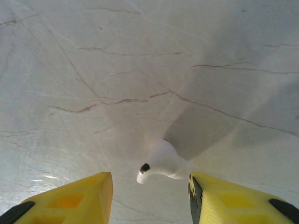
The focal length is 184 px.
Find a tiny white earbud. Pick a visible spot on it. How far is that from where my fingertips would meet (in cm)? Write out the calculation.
Where the fingertips would meet: at (150, 181), depth ≈ 9.3 cm
Tiny white earbud: at (161, 163), depth ≈ 10.0 cm
Forward = object depth − fingertip depth = 10.0 − 9.3 = 0.7 cm
Right of the fingertips ≈ 0.6 cm
Down from the fingertips ≈ -0.7 cm
Distance = √(forward² + right² + down²) = √(0.7² + 0.6² + (-0.7)²) = 1.2 cm
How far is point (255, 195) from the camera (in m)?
0.066
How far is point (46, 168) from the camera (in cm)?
12.2
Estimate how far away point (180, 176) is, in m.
0.103
